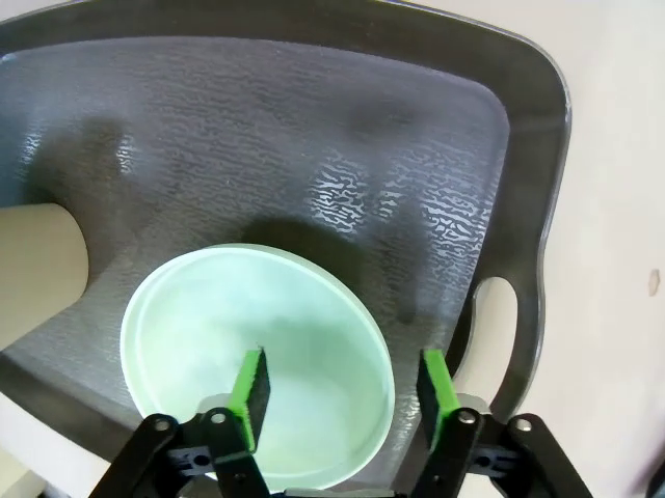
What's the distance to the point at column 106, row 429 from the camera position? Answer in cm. 21.7cm
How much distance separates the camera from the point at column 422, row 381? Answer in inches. 5.1in
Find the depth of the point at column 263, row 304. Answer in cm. 14.0cm
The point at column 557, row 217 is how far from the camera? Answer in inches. 6.4in
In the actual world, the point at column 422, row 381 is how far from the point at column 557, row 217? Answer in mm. 107mm
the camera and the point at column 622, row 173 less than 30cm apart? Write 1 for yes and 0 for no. 1
